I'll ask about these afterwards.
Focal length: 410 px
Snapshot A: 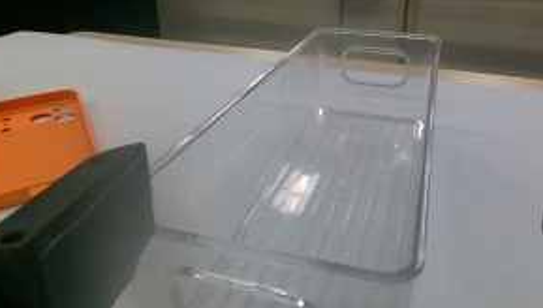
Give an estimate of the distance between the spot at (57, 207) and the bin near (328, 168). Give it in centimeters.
22.6
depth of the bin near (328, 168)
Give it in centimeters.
28.1
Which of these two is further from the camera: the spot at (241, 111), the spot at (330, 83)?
spot at (330, 83)
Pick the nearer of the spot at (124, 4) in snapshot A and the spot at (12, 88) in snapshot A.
spot at (12, 88) in snapshot A
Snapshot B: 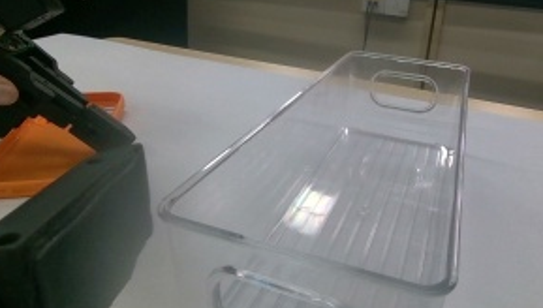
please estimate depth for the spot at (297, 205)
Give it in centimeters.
27.1
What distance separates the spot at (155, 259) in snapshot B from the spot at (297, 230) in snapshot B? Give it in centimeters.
8.1
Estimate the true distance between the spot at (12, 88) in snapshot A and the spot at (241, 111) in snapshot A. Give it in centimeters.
34.6
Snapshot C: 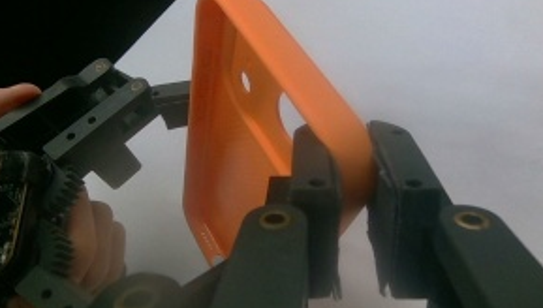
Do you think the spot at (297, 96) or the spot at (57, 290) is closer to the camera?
spot at (297, 96)
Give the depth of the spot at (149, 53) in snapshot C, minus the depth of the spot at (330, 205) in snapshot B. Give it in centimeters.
20.6
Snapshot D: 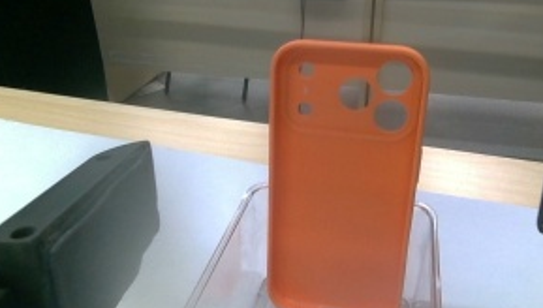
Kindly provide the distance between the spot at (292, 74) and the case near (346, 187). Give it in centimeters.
6.5
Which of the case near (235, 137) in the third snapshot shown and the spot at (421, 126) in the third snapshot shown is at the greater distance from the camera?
spot at (421, 126) in the third snapshot shown
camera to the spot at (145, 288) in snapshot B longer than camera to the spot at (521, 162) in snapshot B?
no
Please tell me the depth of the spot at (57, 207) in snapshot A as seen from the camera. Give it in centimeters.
6.7
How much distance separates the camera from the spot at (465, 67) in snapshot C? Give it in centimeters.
25.2
